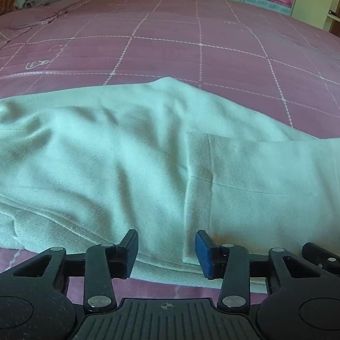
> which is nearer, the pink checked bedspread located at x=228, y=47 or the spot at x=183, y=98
The spot at x=183, y=98.
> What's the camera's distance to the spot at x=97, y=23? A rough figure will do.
501 millimeters.
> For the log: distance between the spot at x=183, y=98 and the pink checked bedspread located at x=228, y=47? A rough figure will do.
252 millimeters.
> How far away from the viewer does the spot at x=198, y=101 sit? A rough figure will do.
296 millimeters.
